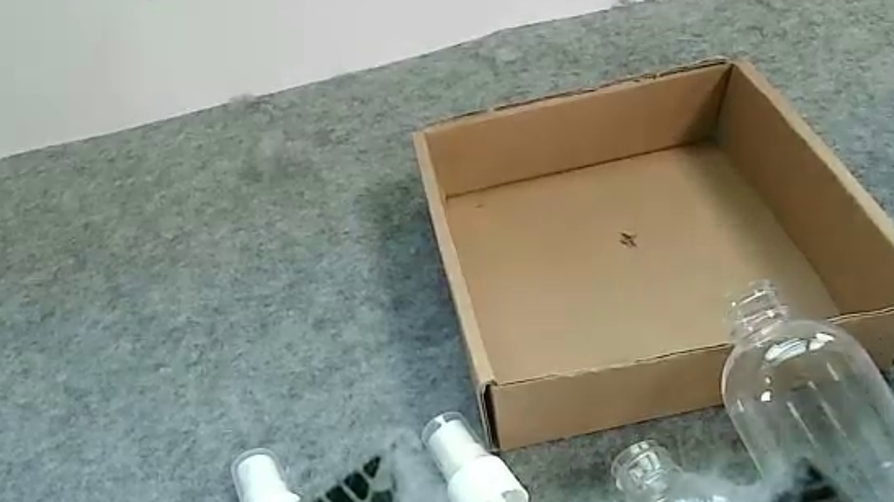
The cardboard box measures 15.1 cm across.
Seen from the camera, the cardboard box lies at a depth of 26.7 cm.
